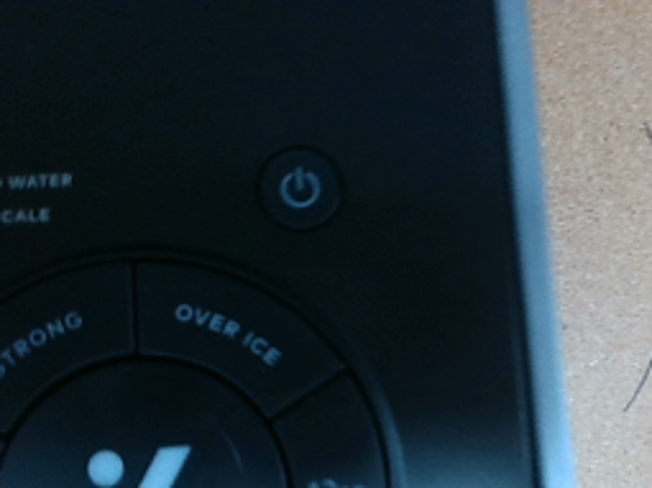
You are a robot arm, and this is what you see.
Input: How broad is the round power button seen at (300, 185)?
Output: A grasp on the round power button seen at (300, 185) requires a jaw opening of about 1.1 cm.
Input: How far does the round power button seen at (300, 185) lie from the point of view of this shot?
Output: The round power button seen at (300, 185) is at a depth of 11.2 cm.
